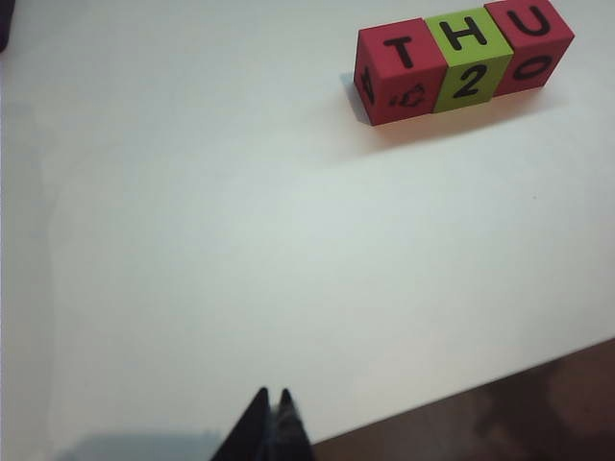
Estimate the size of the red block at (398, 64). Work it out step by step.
Physical span ~ 6.9 cm
Edges: (389, 24), (410, 116)
Span in pixels = sqrt((410 - 389)**2 + (116 - 24)**2) = 94 px
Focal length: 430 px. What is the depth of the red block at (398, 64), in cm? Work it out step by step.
Depth = focal length * physical span / span in pixels = 430 * 6.9 / 94 = 31.6 cm
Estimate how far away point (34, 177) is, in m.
0.328
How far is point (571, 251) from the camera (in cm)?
29.8
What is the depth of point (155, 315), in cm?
28.1
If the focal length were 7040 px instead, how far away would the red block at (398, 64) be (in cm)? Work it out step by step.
Depth = focal length * physical span / span in pixels = 7040 * 6.9 / 94 = 516.8 cm
